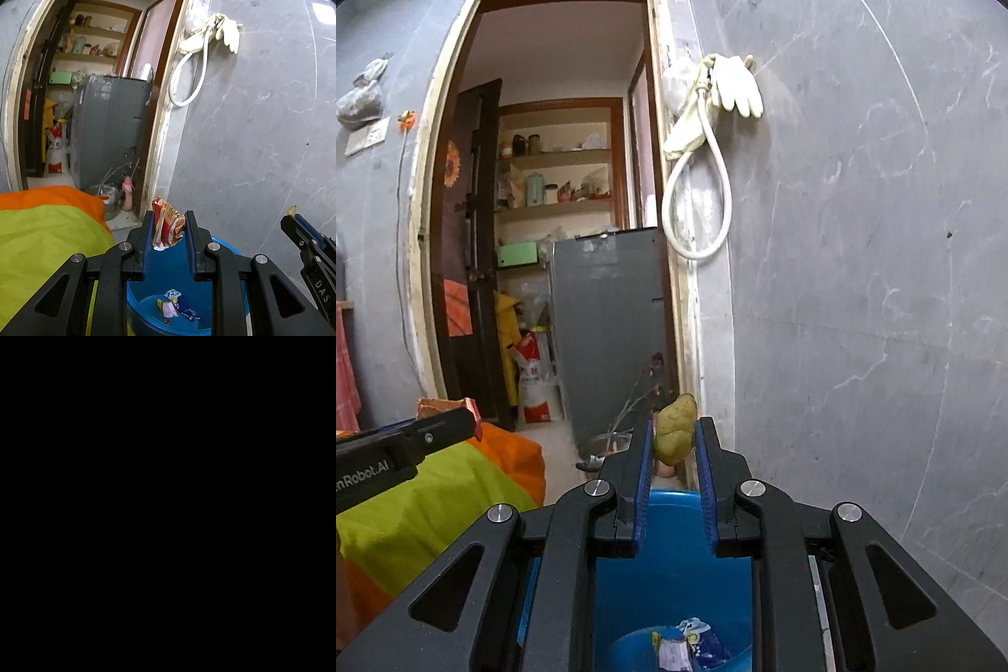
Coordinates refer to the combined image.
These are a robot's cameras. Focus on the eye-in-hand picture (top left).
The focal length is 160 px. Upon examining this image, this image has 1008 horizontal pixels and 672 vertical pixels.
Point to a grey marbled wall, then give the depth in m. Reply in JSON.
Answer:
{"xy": [283, 129], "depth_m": 0.424}

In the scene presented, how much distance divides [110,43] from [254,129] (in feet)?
6.350

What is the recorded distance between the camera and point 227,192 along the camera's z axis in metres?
0.629

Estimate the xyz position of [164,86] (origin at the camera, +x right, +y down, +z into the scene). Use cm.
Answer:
(-1.8, -41.2, 73.2)

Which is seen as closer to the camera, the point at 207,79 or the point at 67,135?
the point at 207,79

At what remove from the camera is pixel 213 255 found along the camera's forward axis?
0.070 m

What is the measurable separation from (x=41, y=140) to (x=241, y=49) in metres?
1.596

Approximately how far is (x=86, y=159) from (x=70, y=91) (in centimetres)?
95.0

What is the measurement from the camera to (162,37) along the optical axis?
1.025m

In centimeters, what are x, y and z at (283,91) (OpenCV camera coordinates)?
(40.2, -27.4, 40.2)

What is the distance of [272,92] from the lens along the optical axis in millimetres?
442

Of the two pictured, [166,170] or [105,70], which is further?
[105,70]

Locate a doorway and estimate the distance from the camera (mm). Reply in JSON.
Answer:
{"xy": [83, 116], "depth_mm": 855}

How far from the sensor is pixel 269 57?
411 mm

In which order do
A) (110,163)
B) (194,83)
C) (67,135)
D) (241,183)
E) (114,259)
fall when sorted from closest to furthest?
1. (114,259)
2. (241,183)
3. (194,83)
4. (110,163)
5. (67,135)

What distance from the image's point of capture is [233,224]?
59.6 cm

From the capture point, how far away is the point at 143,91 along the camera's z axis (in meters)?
1.028

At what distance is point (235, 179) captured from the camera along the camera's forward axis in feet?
1.952

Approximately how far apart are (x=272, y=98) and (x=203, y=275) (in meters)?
0.603

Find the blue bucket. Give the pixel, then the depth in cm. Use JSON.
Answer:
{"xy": [162, 283], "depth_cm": 38.9}
